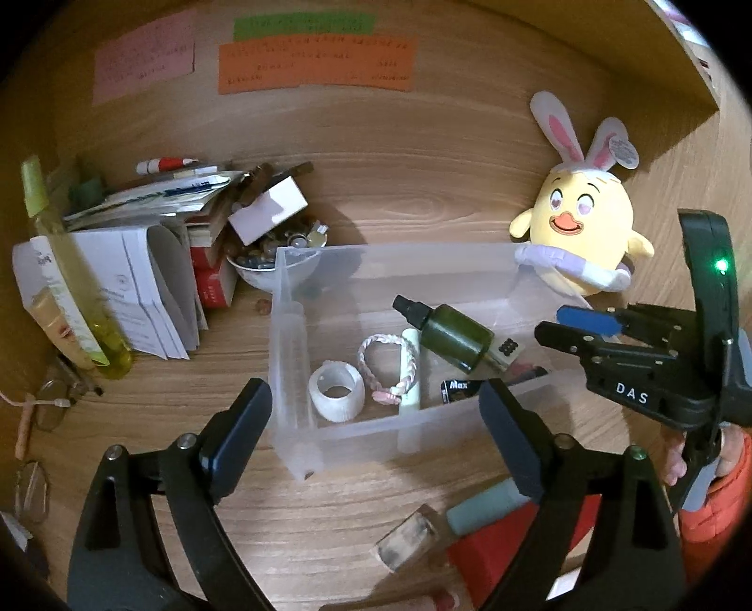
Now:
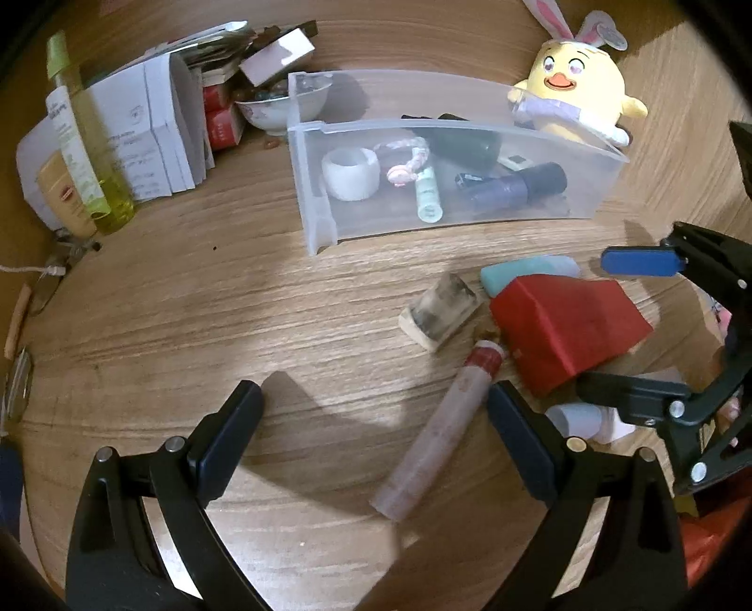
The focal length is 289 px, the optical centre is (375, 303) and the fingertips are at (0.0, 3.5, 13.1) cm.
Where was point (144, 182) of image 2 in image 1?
[139, 339]
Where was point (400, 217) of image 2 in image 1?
[380, 447]
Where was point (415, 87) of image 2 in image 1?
[410, 260]
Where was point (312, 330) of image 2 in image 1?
[301, 549]
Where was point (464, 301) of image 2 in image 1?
[424, 539]
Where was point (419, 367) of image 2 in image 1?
[383, 582]
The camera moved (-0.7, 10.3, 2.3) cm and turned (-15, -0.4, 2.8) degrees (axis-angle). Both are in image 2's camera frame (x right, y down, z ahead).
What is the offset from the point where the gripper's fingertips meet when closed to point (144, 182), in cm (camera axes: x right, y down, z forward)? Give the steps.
Match in image 1: (139, 339)
Lens distortion: too large to triangulate
Depth by eye: about 18.5 cm
Right of the camera: about -21.4 cm
Down from the camera: about -11.2 cm
From the fingertips = (right, down, depth) - fingertips = (-21.4, -11.2, 18.5) - (0.0, 3.5, 13.1) = (-21.4, -14.7, 5.4) cm
If I closed now, would that point be between the fingertips? no
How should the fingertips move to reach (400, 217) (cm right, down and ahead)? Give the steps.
Match in image 1: (380, 447)
Lens distortion: too large to triangulate
Depth by eye: about 16.6 cm
Right of the camera: about 1.5 cm
Down from the camera: about -5.1 cm
From the fingertips = (right, down, depth) - fingertips = (1.5, -5.1, 16.6) - (0.0, 3.5, 13.1) = (1.5, -8.6, 3.5) cm
If I closed now, would that point be between the fingertips? no
